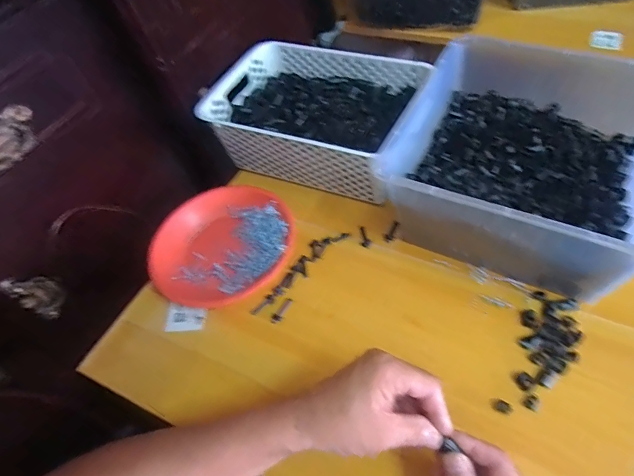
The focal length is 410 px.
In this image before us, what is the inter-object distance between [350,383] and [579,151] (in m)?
0.47

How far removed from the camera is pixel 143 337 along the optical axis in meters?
0.64

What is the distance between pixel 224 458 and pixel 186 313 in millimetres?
240

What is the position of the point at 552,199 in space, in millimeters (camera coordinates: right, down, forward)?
(320, -52, 521)

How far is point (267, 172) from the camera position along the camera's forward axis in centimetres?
65.0

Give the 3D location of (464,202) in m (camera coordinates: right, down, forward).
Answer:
(0.149, -0.036, 0.394)

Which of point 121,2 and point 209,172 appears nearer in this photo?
point 121,2

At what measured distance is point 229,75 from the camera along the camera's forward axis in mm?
640

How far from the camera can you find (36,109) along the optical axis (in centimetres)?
48.1

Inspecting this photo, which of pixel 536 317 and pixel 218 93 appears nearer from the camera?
pixel 536 317

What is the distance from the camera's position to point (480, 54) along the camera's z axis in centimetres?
56.2

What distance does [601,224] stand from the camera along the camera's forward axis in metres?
0.45

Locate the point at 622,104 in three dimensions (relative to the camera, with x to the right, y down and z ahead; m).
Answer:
(0.414, -0.181, 0.511)

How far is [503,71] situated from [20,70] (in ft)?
1.94

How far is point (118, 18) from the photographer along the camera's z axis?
50.1cm

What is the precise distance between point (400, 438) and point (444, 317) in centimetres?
18.5

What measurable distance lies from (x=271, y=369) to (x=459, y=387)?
213mm

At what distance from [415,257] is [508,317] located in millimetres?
136

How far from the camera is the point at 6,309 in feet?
1.76

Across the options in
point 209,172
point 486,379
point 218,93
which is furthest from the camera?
point 209,172

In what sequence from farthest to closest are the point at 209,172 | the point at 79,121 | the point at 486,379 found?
1. the point at 209,172
2. the point at 79,121
3. the point at 486,379

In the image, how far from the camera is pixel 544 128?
556mm

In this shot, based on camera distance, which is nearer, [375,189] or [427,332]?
[427,332]
